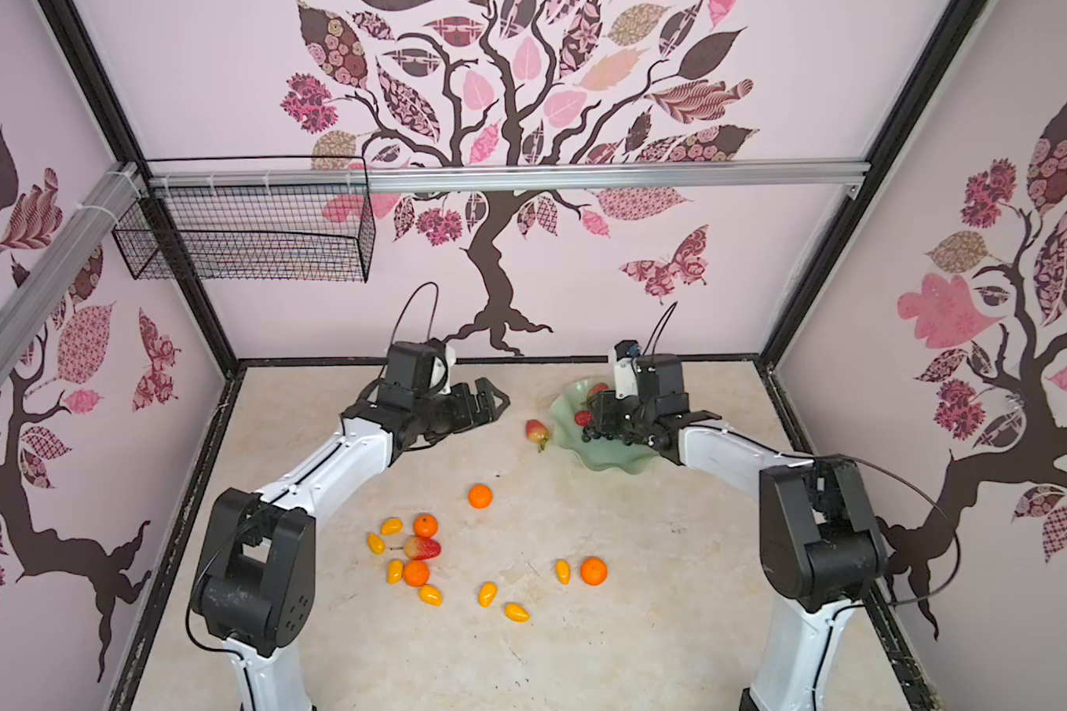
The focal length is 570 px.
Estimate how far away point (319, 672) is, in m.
0.845
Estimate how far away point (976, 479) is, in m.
0.773
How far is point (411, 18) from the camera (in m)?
0.775
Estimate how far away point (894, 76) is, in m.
0.861
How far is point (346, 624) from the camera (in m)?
0.884
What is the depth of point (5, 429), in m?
0.683
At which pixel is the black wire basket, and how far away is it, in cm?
(242, 220), 95.8 cm
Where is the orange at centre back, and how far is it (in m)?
(480, 496), 0.994 m
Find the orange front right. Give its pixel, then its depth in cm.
(593, 570), 91.3 cm
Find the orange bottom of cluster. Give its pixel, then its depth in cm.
(416, 573), 90.6 cm
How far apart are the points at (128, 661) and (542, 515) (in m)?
0.704
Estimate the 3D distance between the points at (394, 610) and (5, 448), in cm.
55.6
